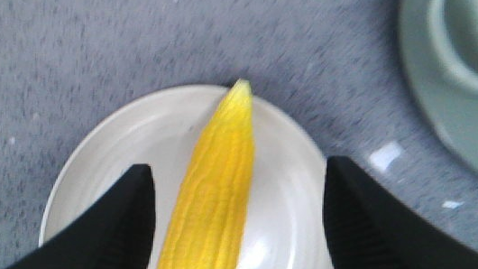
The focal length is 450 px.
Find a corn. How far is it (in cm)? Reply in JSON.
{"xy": [199, 254], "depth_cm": 25.4}
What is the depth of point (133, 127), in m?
0.301
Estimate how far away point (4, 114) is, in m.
0.313
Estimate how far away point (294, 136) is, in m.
0.305
